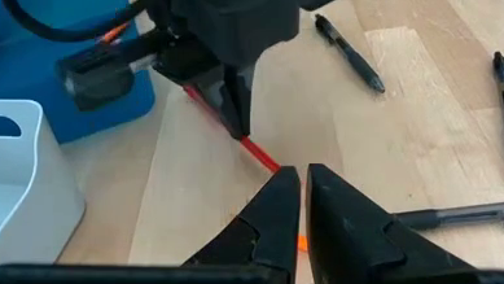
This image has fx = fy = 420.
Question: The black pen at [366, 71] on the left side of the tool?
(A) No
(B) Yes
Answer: A

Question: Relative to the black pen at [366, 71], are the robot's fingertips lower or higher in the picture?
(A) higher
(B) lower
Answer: B

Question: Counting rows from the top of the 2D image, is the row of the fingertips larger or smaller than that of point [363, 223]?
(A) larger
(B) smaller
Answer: B

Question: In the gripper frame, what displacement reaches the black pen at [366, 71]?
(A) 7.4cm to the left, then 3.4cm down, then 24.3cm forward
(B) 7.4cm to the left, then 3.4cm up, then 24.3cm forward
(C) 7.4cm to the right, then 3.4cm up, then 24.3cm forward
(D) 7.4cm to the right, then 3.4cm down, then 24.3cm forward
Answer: D

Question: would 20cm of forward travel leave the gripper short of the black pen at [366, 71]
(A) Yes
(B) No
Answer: A

